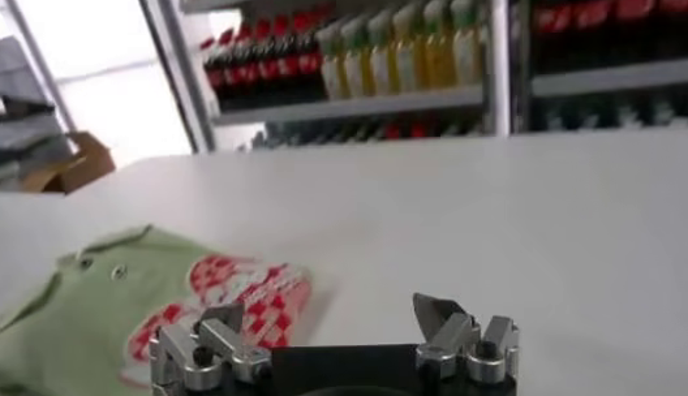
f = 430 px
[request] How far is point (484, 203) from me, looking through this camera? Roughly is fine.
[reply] 17 in
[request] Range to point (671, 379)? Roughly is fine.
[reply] 9 in
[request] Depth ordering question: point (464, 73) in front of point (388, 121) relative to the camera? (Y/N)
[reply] Y
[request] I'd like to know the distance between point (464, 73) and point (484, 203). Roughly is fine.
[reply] 28 in
